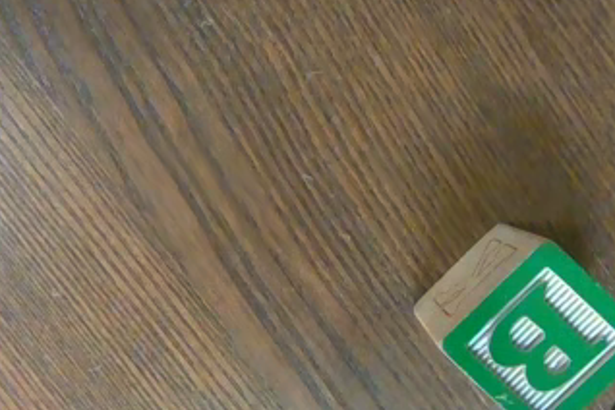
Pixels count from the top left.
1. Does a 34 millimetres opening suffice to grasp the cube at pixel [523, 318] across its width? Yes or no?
no
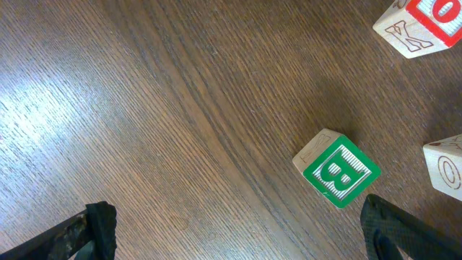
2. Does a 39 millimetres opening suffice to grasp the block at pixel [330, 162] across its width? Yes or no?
no
